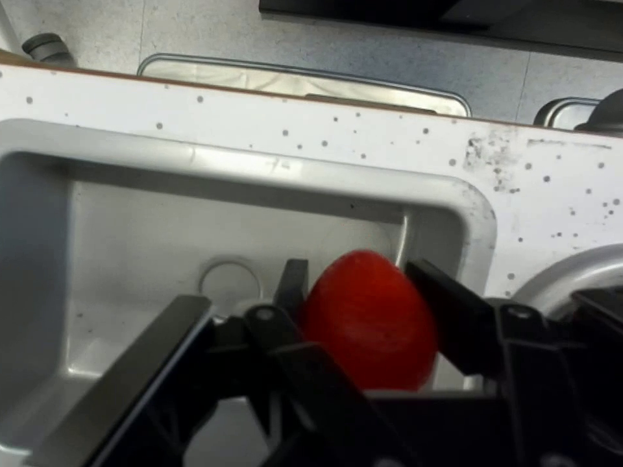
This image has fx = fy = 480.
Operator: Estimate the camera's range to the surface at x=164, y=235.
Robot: 29.6 cm
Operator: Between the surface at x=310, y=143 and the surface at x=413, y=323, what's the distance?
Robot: 11.3 cm
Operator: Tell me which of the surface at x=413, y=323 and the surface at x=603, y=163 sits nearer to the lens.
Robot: the surface at x=413, y=323
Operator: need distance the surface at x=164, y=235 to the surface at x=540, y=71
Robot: 70.6 cm
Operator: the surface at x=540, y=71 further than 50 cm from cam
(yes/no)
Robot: yes
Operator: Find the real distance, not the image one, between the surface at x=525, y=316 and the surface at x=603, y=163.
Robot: 14.8 cm
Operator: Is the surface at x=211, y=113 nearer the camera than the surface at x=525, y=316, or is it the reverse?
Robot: the surface at x=525, y=316
